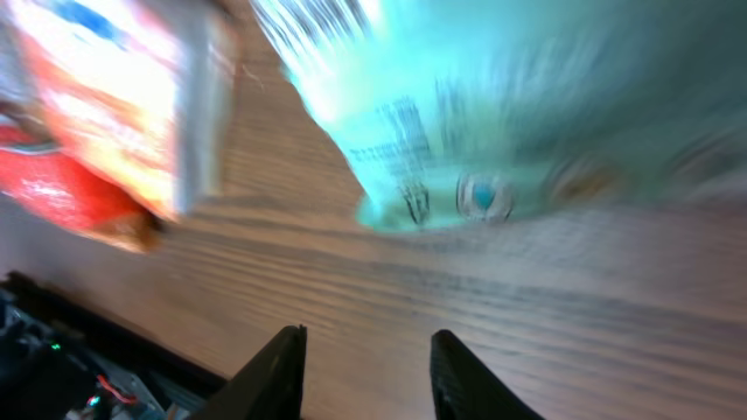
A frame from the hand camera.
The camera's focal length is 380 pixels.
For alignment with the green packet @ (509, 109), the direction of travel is right.
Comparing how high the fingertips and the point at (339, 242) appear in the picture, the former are lower.
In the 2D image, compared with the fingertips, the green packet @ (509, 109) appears higher.
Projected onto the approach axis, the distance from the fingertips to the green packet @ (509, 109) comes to 1.7 centimeters.
